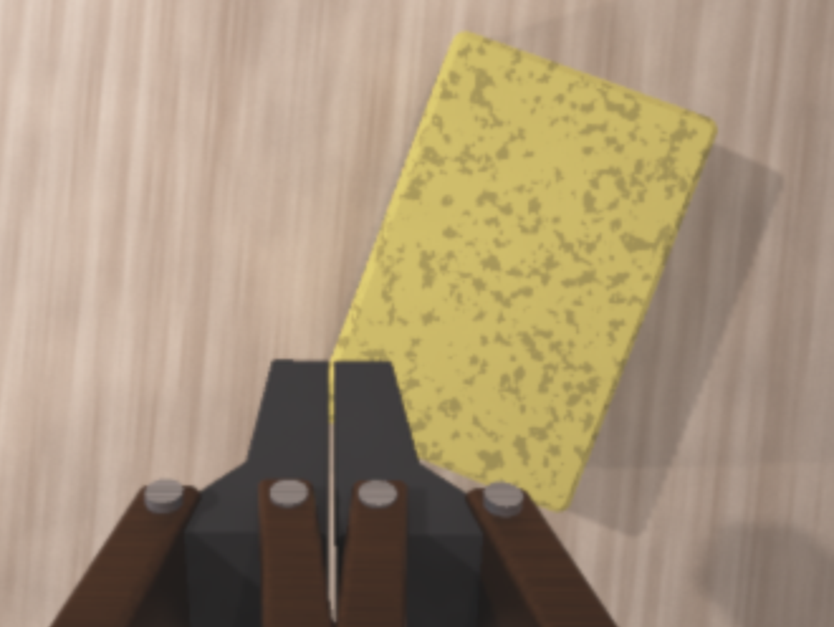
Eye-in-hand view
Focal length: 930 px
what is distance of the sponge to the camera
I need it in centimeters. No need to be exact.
The depth of the sponge is 24 cm.
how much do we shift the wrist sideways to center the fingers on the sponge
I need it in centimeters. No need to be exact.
Centering the tool tip on the sponge calls for a sideways translation of 5 cm right.
